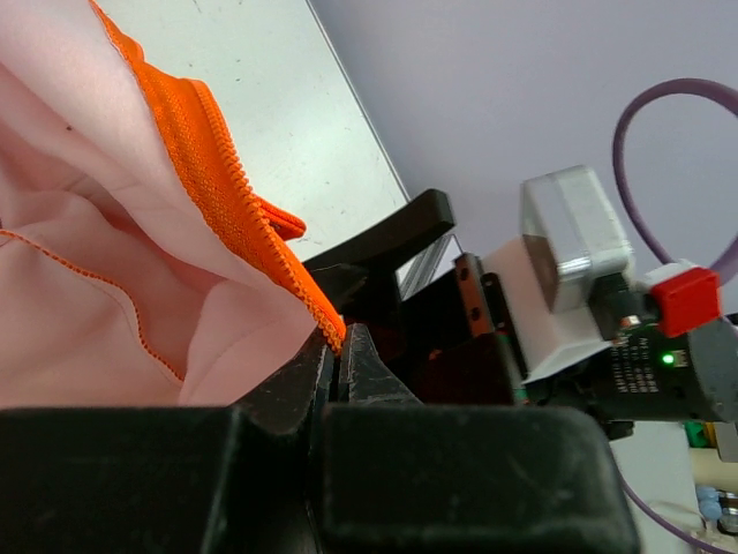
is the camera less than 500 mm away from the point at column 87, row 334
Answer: Yes.
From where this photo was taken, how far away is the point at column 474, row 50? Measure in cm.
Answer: 57.6 cm.
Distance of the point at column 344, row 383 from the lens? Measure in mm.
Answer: 95 mm.
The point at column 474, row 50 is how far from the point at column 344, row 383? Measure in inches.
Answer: 23.4 in.
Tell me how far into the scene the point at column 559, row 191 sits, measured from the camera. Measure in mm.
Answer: 157 mm.
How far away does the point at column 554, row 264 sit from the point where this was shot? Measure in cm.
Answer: 15.3 cm.
